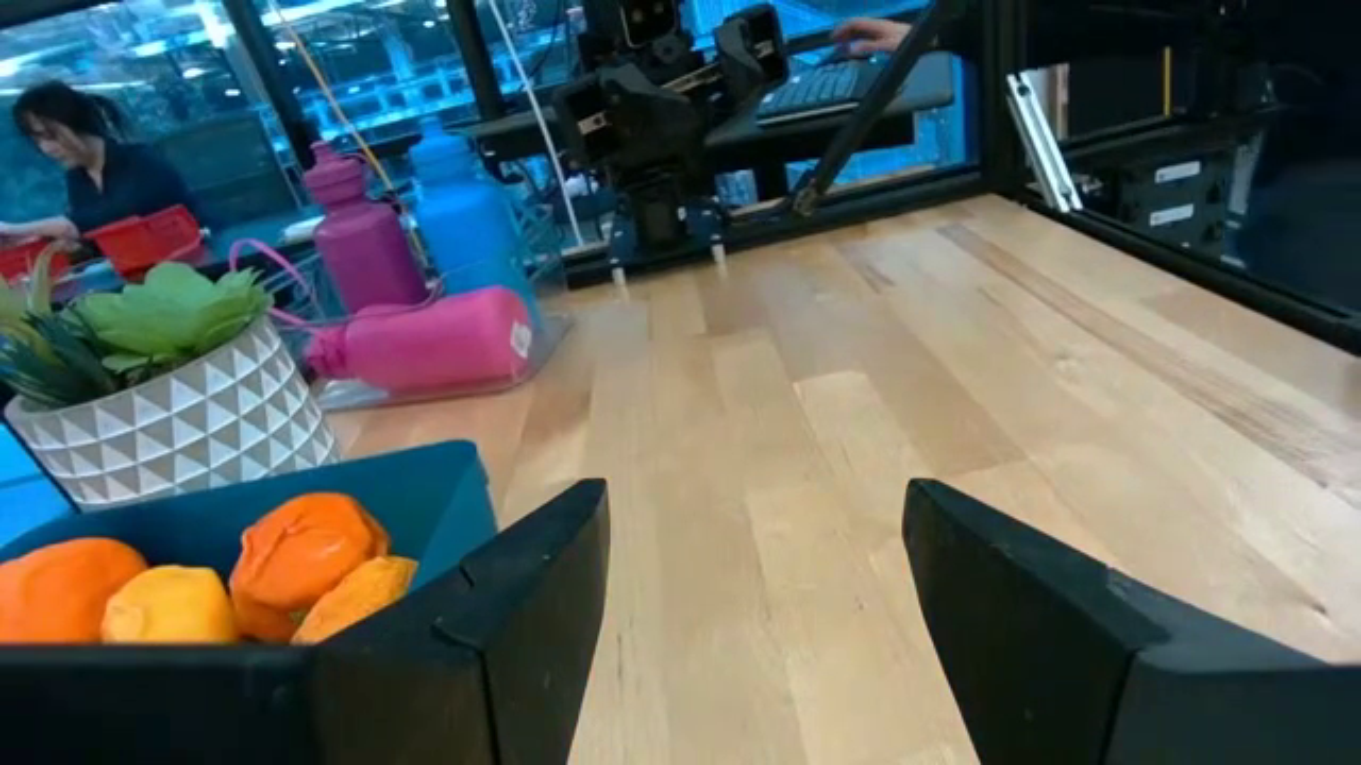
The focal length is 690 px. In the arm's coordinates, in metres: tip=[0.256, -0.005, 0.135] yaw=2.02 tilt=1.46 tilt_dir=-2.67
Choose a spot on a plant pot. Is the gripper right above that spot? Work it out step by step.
Plant pot: pixel (215, 426)
Spot straight below the gripper: below the picture
Gap right in the picture ≈ -0.286 m
Gap up in the picture ≈ 0.230 m
Picture right, in the arm's axes = (cos(yaw), sin(yaw)) = (cos(2.02), sin(2.02)) = (-0.434, 0.901)
Picture up, in the arm's axes = (-sin(yaw), cos(yaw)) = (-0.901, -0.434)
Move = gap right * picture right + gap up * picture up = -0.286 * (-0.434, 0.901) + 0.230 * (-0.901, -0.434) = (-0.083, -0.358) m
Target = tip + move = (0.256, -0.005) + (-0.083, -0.358) = (0.173, -0.363) m
Distance to move = sqrt((-0.083)^2 + (-0.358)^2) = 0.367 m
Lined up (within 0.02 m)? 0.367 >= 0.02, so no
